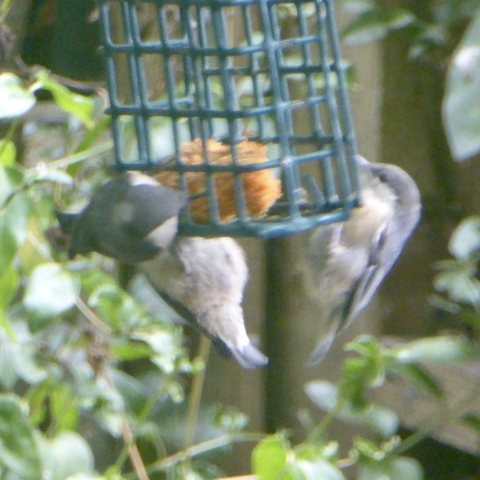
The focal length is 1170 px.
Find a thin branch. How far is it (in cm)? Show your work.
Position in the image: (202, 450)
Edges: (125, 477), (264, 434)
Apparent span = sqrt((264 - 125)^2 + (477 - 434)^2) = 145 px
Physical span: about 7.6 cm
Distance = focal length * physical span / apparent span = 1170 * 7.6 / 145 = 61.3 cm
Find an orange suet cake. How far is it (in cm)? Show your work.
Position in the image: (223, 181)
Edges: (156, 174), (280, 187)
Apparent span = sqrt((280 - 156)^2 + (187 - 174)^2) = 125 px
Physical span: about 5.4 cm
Distance = focal length * physical span / apparent span = 1170 * 5.4 / 125 = 50.5 cm
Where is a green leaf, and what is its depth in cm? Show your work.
Position in the image: (352, 415)
Edges: (305, 387), (397, 429)
Apparent span = sqrt((397 - 305)^2 + (429 - 387)^2) = 101 px
Physical span: about 5.1 cm
Distance = focal length * physical span / apparent span = 1170 * 5.1 / 101 = 59.1 cm
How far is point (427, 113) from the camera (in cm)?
75.0
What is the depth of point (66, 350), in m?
0.631
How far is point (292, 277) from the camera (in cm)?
66.7
